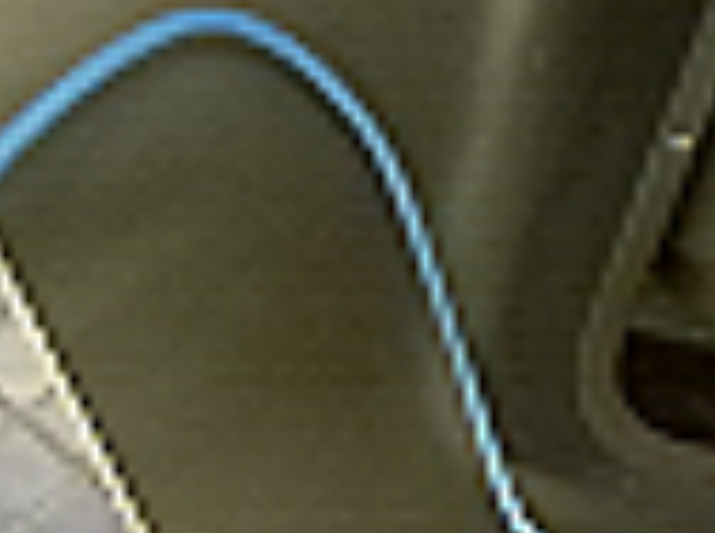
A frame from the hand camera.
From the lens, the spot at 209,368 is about 24.1 cm away.
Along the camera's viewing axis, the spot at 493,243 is 25.0 cm out.
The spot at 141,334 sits 23.5 cm from the camera.
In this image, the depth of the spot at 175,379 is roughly 24.0 cm.
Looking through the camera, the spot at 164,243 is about 23.0 cm away.
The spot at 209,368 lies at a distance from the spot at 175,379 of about 0.8 cm.
